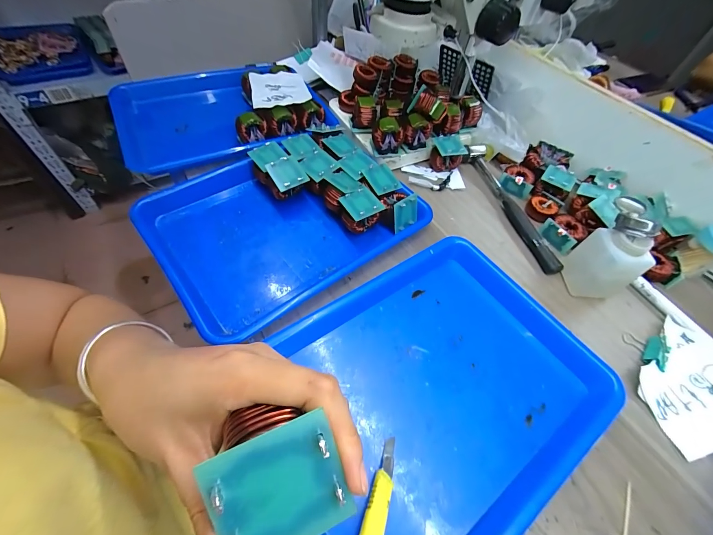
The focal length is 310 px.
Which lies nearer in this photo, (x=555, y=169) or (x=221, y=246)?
(x=221, y=246)

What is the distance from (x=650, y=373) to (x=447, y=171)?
387 millimetres

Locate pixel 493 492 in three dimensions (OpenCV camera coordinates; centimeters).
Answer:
(12.1, 19.8, 27.8)

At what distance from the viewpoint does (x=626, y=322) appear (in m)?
0.40

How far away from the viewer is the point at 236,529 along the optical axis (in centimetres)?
10.7

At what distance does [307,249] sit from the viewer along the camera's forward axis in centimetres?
42.0

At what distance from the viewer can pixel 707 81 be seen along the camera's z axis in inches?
37.79

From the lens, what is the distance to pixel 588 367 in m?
0.33

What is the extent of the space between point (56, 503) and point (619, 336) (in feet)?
1.78

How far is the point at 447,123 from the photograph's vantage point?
52.4 cm

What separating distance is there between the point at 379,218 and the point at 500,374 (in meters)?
0.25

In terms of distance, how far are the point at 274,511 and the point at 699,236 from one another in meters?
0.61

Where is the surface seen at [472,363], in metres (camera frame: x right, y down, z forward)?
(0.128, 0.107, 0.348)

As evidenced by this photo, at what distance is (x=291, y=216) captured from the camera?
1.472ft

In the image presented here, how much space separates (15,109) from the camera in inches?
40.41

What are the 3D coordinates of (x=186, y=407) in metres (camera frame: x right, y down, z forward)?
(-0.069, 0.057, 0.128)

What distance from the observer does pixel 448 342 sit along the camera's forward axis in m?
0.36

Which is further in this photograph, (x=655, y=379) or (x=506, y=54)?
(x=506, y=54)

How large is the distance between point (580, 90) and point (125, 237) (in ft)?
5.72

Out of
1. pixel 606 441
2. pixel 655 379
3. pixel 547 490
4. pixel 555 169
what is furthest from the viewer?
pixel 555 169

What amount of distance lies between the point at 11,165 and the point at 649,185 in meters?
1.83

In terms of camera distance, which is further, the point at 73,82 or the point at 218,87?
the point at 73,82

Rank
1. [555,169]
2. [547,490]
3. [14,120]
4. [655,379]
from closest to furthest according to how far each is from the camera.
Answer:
[547,490] < [655,379] < [555,169] < [14,120]
